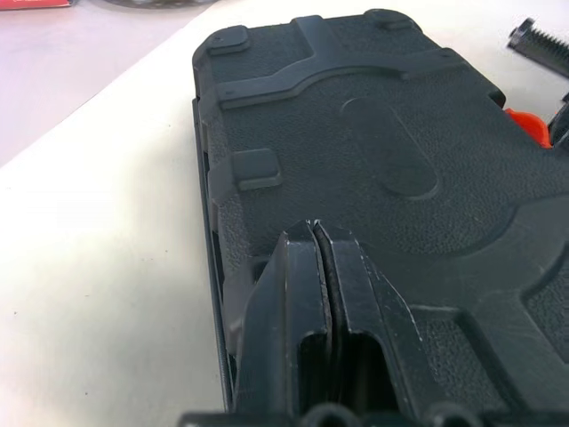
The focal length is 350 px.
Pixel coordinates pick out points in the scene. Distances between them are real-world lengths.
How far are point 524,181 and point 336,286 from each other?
97mm

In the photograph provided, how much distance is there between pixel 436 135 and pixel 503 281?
63 millimetres

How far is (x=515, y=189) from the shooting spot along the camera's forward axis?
4.67 inches

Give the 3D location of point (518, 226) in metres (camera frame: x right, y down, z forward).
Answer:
(0.072, 0.004, 0.106)

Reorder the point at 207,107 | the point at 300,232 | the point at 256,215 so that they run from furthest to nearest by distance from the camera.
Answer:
the point at 207,107, the point at 256,215, the point at 300,232

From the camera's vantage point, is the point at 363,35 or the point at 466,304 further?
the point at 363,35

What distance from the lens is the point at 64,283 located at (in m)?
0.171

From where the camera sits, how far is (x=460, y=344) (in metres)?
0.085

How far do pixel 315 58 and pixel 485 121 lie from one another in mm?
82

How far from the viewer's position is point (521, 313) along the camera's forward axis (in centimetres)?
8.9

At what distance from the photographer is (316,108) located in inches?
5.66

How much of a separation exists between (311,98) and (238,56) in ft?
0.168

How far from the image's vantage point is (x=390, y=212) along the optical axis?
0.111m

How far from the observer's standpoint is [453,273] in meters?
0.096

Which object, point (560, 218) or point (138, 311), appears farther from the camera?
point (138, 311)

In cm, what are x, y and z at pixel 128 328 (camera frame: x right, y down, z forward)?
(-7.0, 5.1, 15.6)

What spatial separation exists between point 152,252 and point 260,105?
3.68 inches

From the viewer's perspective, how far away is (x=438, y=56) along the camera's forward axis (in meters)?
0.168

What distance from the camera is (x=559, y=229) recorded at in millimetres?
106

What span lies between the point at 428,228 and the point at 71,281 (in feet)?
0.542

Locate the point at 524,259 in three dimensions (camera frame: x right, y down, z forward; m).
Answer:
(0.068, 0.013, 0.098)

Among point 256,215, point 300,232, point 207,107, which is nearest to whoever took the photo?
point 300,232
